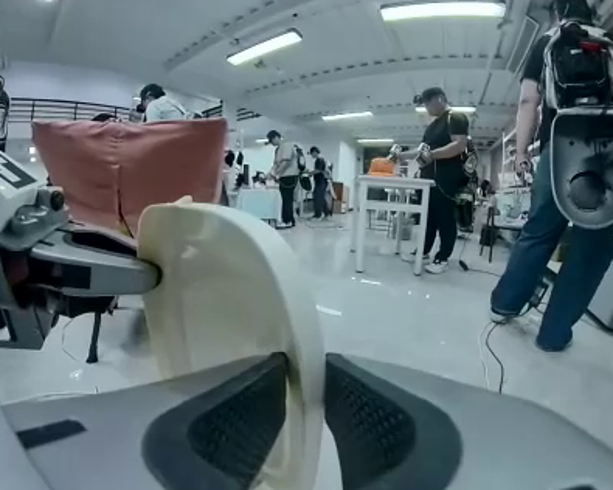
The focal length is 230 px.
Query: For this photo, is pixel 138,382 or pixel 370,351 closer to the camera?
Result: pixel 138,382
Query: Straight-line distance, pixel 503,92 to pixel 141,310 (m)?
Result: approx. 6.03 metres
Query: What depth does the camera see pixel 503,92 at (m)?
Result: approx. 3.17 metres
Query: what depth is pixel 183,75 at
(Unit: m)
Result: approx. 3.52 metres
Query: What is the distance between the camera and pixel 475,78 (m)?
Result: approx. 3.01 metres
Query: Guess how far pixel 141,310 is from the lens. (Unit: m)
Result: approx. 1.13 metres
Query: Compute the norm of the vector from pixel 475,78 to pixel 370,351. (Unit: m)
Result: approx. 4.74 metres
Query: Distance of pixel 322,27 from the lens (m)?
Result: approx. 2.49 metres
